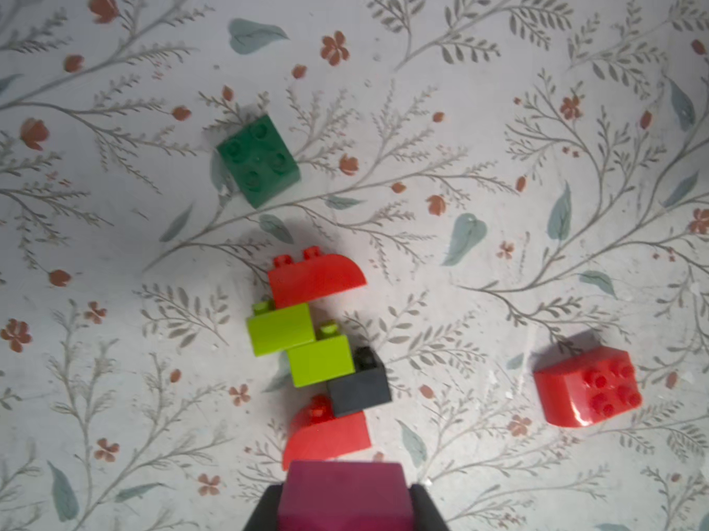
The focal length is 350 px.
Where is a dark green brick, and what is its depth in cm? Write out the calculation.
Position in the image: (258, 160)
Opposite edges: (233, 179), (285, 146)
Size in the image = sqrt((285 - 233)**2 + (179 - 146)**2) = 62 px
Actual size ~ 3.1 cm
Distance = focal length * actual size / size in the image = 350 * 3.1 / 62 = 17.5 cm
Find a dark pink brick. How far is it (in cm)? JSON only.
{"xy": [343, 489], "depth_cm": 8.3}
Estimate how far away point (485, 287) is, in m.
0.21
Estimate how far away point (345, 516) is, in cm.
7.5
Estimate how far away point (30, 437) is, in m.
0.20
